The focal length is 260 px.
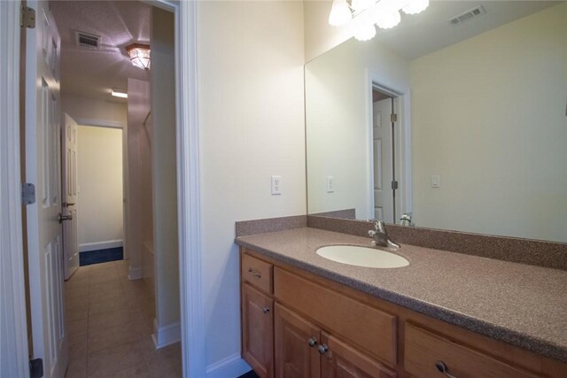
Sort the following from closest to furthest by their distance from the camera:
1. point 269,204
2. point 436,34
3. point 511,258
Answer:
1. point 511,258
2. point 436,34
3. point 269,204

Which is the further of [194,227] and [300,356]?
[194,227]

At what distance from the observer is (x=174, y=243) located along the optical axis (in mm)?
1983

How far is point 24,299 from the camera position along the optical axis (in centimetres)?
104

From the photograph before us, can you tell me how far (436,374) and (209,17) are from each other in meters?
1.76

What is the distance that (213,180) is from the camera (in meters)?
1.41

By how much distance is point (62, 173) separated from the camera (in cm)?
279

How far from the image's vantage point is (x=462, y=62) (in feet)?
3.76

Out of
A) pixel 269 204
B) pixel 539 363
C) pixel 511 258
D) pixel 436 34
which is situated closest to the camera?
pixel 539 363

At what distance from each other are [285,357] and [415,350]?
0.66 m

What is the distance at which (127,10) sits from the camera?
6.73 feet

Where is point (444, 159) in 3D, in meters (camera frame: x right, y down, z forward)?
(0.75, -0.14, 1.23)

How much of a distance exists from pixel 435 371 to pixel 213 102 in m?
1.42

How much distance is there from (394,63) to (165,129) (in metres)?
1.58

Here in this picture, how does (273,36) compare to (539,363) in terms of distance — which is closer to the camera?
(539,363)

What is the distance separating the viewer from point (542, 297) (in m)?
0.66

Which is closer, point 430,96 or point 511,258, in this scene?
point 511,258

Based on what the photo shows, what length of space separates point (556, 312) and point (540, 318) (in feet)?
0.20

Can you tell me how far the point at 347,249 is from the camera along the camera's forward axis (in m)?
1.34

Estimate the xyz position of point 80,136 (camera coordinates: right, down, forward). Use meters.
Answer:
(-3.47, -0.89, 4.46)

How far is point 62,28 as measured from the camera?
90.0 inches

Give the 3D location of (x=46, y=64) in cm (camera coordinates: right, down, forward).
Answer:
(-120, -63, 133)

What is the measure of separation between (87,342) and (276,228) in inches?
64.9
